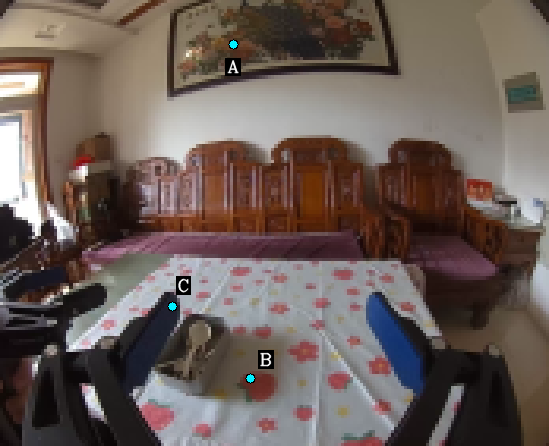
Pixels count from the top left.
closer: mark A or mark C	mark C
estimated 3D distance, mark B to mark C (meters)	0.41
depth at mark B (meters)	0.40
